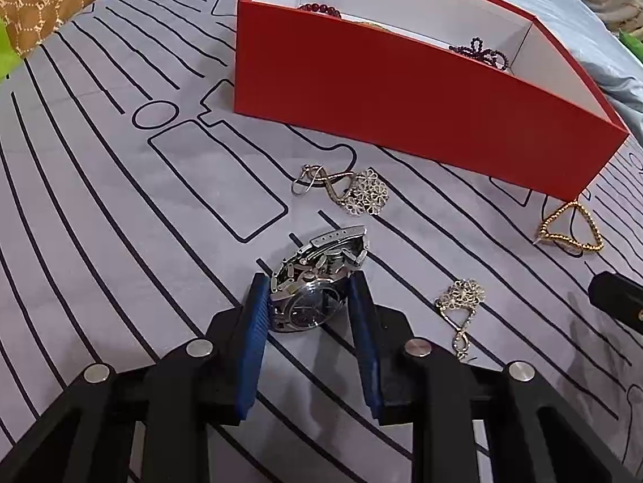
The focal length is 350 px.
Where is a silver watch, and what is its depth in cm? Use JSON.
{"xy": [308, 292], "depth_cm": 11.8}
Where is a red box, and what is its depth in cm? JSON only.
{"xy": [538, 126], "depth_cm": 15.2}
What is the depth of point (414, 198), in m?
0.168
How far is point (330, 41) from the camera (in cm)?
14.2
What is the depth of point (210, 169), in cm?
15.9
